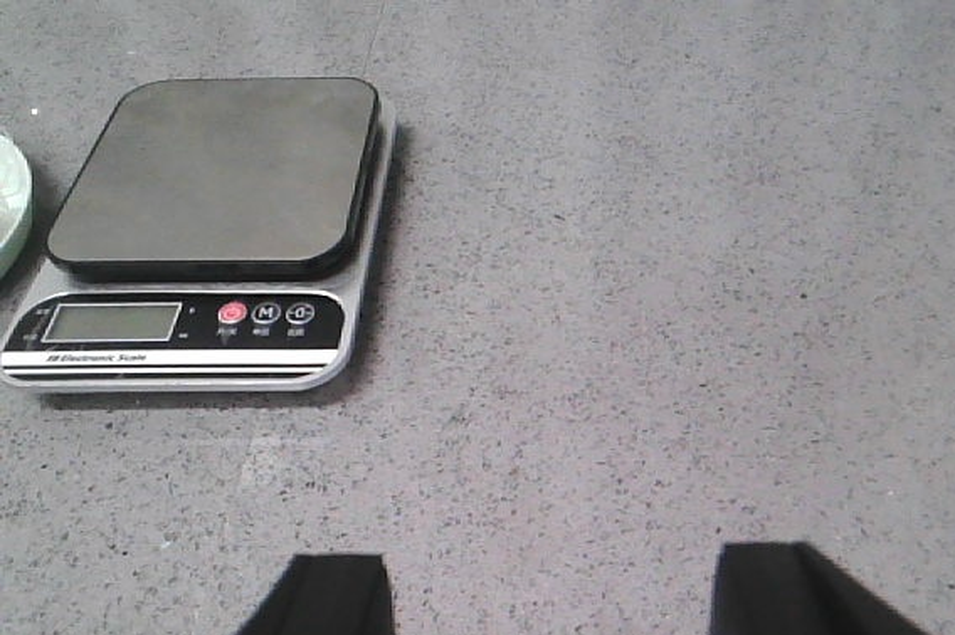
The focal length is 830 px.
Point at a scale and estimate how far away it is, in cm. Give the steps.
Position in the image: (207, 261)
Edges: (49, 236), (374, 236)
Apparent size = 374 − 49 = 325 px
Physical size ≈ 14.1 cm
Distance from the camera = focal length × physical size / apparent size = 830 × 14.1 / 325 = 36.0 cm
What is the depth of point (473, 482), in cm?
32.7
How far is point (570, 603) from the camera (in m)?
0.294
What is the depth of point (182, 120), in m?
0.423
